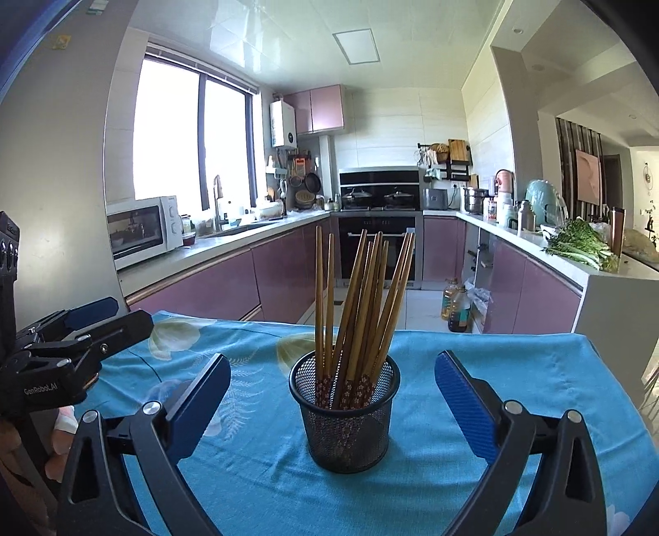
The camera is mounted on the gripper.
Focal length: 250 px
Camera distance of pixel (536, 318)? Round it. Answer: 67 cm
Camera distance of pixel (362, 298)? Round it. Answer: 23 cm
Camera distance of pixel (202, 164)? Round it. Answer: 160 cm
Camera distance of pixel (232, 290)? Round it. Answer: 108 cm
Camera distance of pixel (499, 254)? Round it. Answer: 111 cm
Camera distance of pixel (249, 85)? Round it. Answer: 179 cm
